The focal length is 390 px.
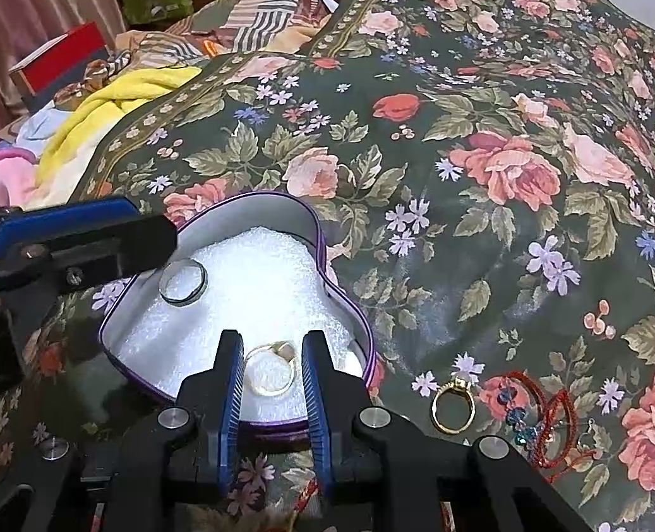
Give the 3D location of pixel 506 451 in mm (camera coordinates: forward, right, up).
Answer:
(69, 39, -39)

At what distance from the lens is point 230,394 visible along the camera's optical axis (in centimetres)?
8.8

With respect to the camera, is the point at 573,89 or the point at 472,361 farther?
the point at 573,89

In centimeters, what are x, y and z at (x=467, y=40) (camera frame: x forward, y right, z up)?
(44.9, 20.4, 30.2)

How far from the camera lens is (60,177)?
0.28 meters

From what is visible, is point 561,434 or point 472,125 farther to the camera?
point 472,125

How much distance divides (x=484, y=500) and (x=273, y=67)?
0.993ft

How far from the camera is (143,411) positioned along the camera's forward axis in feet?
0.47

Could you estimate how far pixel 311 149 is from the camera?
0.716 ft

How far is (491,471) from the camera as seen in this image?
0.211 feet

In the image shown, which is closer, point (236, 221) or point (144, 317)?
point (144, 317)

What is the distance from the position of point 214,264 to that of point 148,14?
164.7 centimetres

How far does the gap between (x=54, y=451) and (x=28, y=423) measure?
0.12 m

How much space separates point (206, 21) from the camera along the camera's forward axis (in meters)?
0.88

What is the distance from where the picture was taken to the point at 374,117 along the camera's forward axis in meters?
0.22

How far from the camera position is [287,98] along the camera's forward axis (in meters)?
0.26

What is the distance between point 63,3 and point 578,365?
1905 mm
